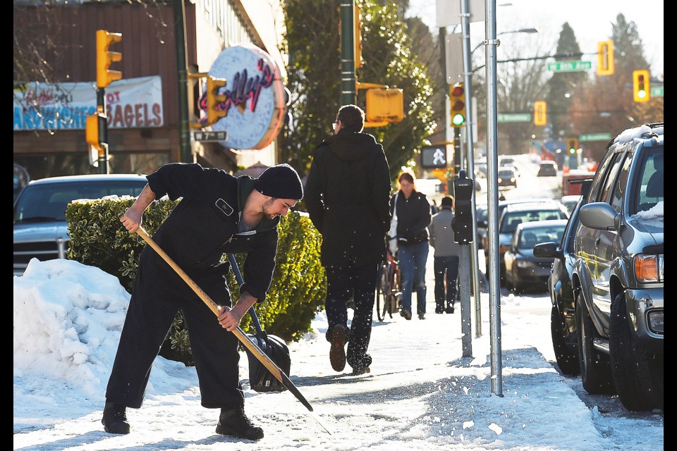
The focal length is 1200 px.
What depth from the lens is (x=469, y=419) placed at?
6.70 m

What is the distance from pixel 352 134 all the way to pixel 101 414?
10.9ft

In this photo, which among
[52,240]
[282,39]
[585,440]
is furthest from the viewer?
[282,39]

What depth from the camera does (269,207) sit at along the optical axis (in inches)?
242

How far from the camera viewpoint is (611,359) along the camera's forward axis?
7152 millimetres

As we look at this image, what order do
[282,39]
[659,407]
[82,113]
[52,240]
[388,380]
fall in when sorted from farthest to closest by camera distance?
[282,39] → [82,113] → [52,240] → [388,380] → [659,407]

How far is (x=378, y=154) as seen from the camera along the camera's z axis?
9375 millimetres

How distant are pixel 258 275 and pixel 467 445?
54.5 inches

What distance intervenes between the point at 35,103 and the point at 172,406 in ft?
56.7

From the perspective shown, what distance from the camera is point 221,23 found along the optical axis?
29.9m

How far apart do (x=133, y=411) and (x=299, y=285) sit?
4.23 m

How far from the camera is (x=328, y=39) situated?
30.8 meters

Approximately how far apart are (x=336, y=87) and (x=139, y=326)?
25.0 metres

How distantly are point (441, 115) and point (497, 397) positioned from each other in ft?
130

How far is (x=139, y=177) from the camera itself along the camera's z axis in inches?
545

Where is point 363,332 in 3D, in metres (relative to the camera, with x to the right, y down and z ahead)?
(0.19, 0.82, 9.15)

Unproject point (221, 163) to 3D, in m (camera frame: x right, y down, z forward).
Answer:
(-3.00, -1.60, 30.80)

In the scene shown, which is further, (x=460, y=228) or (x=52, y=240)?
(x=52, y=240)

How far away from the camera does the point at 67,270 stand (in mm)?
8172

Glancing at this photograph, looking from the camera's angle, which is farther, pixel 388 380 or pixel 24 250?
pixel 24 250

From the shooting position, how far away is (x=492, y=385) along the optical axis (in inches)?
292

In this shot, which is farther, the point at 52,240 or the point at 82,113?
the point at 82,113

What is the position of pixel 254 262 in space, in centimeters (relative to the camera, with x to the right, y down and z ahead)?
(-44, 19, 634)
